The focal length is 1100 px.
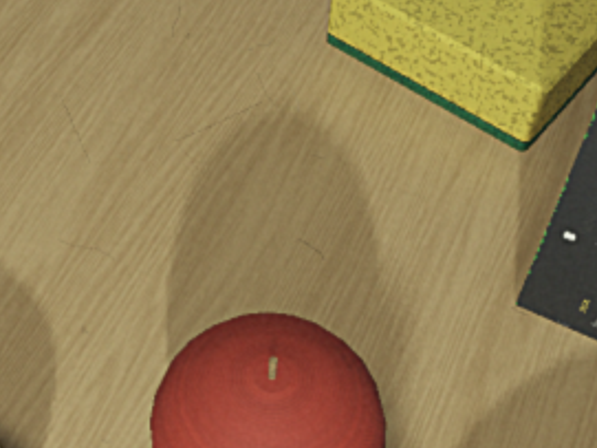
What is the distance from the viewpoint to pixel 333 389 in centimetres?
35.3

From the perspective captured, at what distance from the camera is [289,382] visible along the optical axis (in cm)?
34.9

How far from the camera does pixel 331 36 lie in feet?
1.781

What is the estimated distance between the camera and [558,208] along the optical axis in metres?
0.409

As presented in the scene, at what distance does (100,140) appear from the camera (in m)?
0.502
